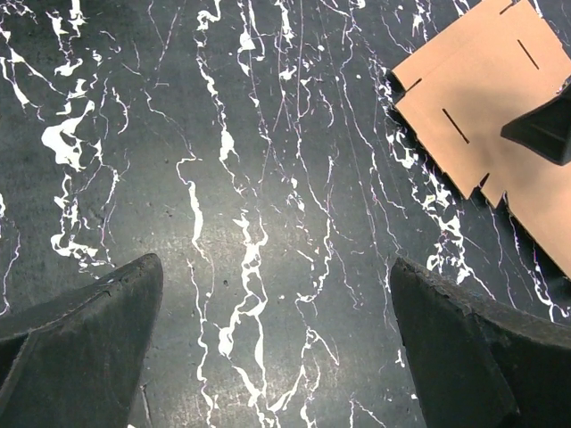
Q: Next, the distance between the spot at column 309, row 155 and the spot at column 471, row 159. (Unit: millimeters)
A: Somewhere around 203 millimeters.
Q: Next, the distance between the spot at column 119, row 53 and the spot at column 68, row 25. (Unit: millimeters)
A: Somewhere around 44 millimeters.
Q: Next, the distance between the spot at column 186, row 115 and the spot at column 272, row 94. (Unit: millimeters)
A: Somewhere around 85 millimeters.
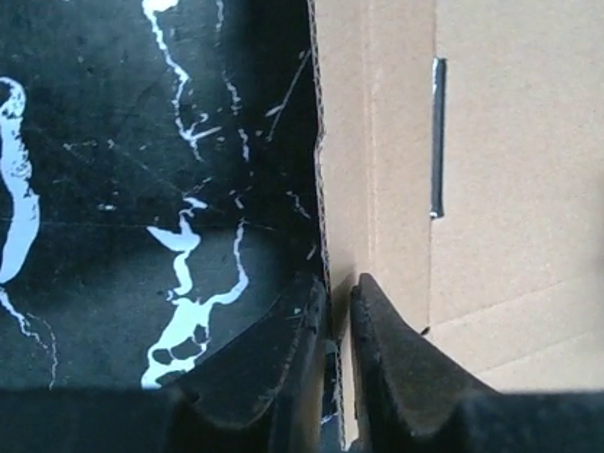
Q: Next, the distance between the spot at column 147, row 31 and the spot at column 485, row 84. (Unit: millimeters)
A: Somewhere around 94 millimeters.
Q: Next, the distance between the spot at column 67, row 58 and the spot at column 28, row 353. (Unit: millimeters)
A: Somewhere around 75 millimeters.
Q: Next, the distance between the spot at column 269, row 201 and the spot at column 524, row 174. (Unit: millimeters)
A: Somewhere around 85 millimeters.
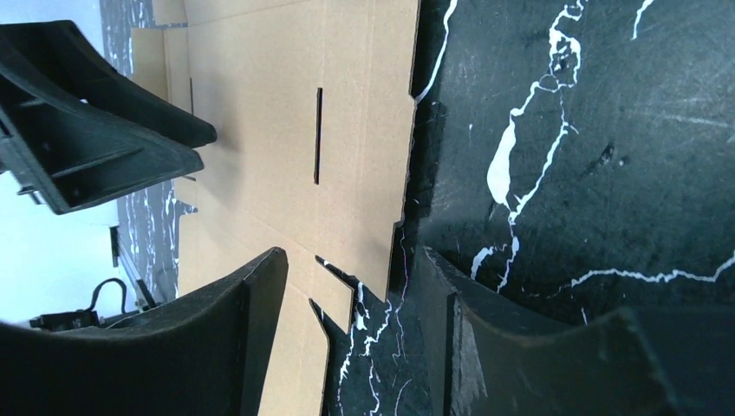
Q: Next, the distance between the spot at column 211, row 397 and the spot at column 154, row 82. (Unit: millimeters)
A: Somewhere around 405 millimeters.
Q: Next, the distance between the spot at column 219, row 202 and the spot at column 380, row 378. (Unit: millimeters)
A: Somewhere around 204 millimeters.
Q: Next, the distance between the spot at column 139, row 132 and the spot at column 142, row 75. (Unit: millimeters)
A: Somewhere around 215 millimeters.
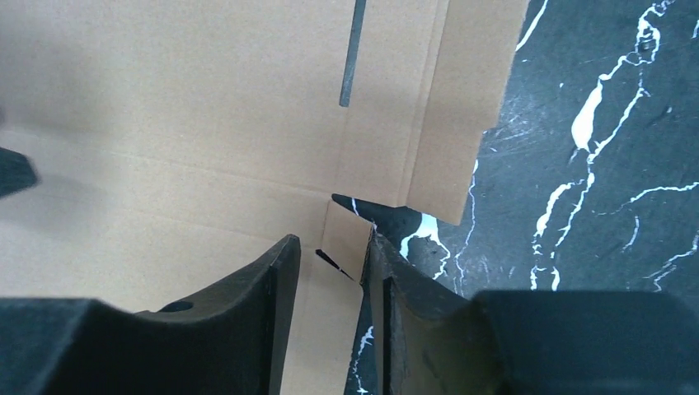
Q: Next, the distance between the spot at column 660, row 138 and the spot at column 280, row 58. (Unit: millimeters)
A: Somewhere around 168 millimeters.
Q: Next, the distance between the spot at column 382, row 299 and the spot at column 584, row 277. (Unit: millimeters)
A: Somewhere around 119 millimeters.
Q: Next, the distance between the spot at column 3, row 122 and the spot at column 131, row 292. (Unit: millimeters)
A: Somewhere around 109 millimeters.
